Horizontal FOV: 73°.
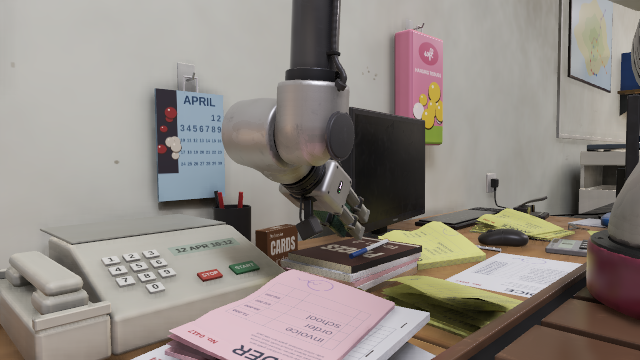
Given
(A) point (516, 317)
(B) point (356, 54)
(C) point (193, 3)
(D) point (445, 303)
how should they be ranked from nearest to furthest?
1. (A) point (516, 317)
2. (D) point (445, 303)
3. (C) point (193, 3)
4. (B) point (356, 54)

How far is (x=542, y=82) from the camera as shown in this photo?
2.362 m

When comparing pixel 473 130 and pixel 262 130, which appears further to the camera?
pixel 473 130

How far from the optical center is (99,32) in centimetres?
78.4

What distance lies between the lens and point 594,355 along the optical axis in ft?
0.769

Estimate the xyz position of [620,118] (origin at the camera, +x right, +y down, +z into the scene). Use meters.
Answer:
(2.550, -0.522, 3.689)

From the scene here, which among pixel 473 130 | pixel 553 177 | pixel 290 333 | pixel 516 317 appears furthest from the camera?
pixel 553 177

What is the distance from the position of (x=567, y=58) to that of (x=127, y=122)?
2.688m

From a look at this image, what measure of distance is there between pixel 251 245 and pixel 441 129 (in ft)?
3.251

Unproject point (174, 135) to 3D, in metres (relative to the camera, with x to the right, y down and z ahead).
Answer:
(-0.291, -0.089, 0.869)

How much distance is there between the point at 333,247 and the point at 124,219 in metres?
0.382

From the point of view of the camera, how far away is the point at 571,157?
9.078 feet

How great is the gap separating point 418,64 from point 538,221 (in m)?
0.587

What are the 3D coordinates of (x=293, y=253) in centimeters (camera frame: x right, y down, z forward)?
(-4.4, 12.3, 73.0)

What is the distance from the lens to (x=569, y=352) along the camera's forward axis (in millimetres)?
238

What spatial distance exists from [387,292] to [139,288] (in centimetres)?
33.2

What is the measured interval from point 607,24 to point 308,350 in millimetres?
3844

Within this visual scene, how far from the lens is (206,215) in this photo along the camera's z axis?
0.948 m

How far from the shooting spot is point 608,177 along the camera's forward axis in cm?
282.9

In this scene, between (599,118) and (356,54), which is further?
(599,118)

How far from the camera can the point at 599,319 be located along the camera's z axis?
28.5cm

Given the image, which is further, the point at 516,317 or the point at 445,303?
the point at 445,303

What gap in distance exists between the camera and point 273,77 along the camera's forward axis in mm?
1066
